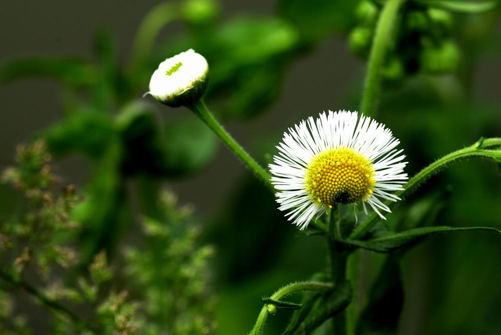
The camera is separated from the curved flower stem at (x=230, y=141) by 15 cm.
The yellow flower center at (x=339, y=177) lies at roughly 14 cm from the camera.
